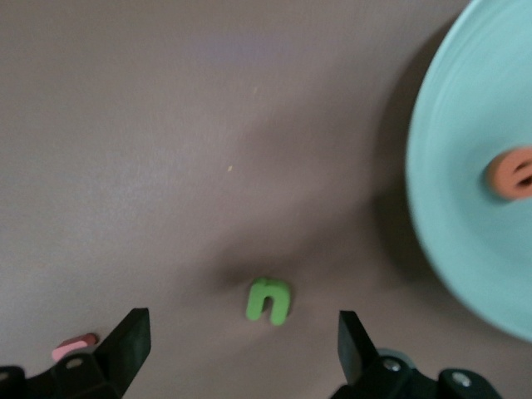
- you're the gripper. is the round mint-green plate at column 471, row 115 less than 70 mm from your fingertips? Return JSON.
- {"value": false}
